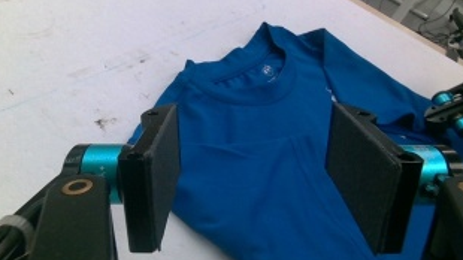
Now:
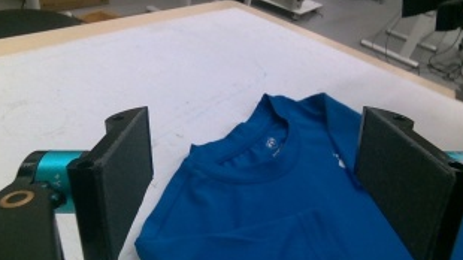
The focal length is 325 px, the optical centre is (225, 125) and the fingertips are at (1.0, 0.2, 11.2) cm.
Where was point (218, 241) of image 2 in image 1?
[211, 151]
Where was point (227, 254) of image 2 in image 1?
[220, 164]
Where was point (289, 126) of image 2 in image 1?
[285, 57]
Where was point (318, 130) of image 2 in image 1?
[314, 65]
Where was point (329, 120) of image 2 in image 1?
[326, 56]
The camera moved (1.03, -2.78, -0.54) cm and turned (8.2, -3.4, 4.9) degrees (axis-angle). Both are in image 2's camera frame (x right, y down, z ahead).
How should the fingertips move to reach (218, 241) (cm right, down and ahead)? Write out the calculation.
In image 1: (211, 151)
Lens distortion: small
Corrected for the turn = (211, 151) rotated by (-8.2, 3.4, -4.9) degrees = (235, 199)
Disparity in y = 199 - 241 = -42 px
Pixels from centre = 199 - 125 = 74 px
Depth = (focal length × move down - pixels from centre × move ahead) / disparity = (325 × (-2.78) - 74 × (-0.54)) / (-42) = (-903.5 - (-39.96)) / (-42) = -863.54 / (-42) = 20.6 cm
Right of the camera = (x - centre x) × depth / focal length = (218 - 225) × 20.6 / 325 = -0.4 cm
Down from the camera = (y - centre y) × depth / focal length = (241 - 125) × 20.6 / 325 = 7.4 cm
Offset = (right, down, depth) - fingertips = (-0.4, 7.4, 20.6) - (1.0, 0.2, 11.2) = (-1.4, 7.2, 9.4) cm
Between the fingers? no
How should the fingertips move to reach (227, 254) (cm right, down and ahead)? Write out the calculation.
In image 1: (220, 164)
Lens distortion: small
Corrected for the turn = (220, 164) rotated by (-8.2, 3.4, -4.9) degrees = (245, 212)
Disparity in y = 212 - 254 = -42 px
Pixels from centre = 212 - 125 = 87 px
Depth = (focal length × move down - pixels from centre × move ahead) / disparity = (325 × (-2.78) - 87 × (-0.54)) / (-42) = (-903.5 - (-46.98)) / (-42) = -856.52 / (-42) = 20.4 cm
Right of the camera = (x - centre x) × depth / focal length = (227 - 225) × 20.4 / 325 = 0.1 cm
Down from the camera = (y - centre y) × depth / focal length = (254 - 125) × 20.4 / 325 = 8.1 cm
Offset = (right, down, depth) - fingertips = (0.1, 8.1, 20.4) - (1.0, 0.2, 11.2) = (-0.9, 7.9, 9.2) cm
Between the fingers? no
